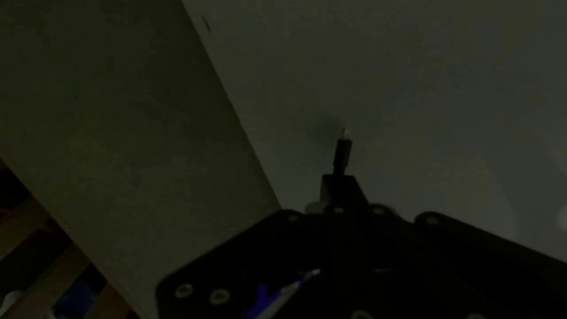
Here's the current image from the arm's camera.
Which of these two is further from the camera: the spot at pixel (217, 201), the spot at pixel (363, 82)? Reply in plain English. The farther one is the spot at pixel (217, 201).
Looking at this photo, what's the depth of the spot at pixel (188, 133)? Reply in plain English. Looks like 18.7 cm.
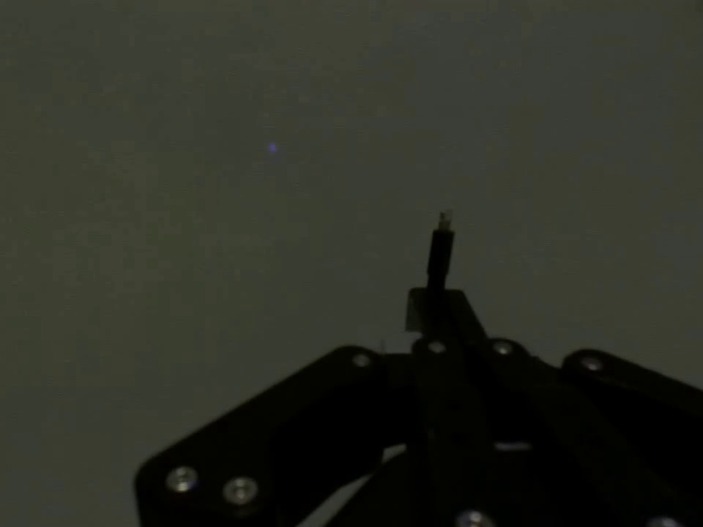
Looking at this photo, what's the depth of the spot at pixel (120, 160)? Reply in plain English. Looks like 19.3 cm.
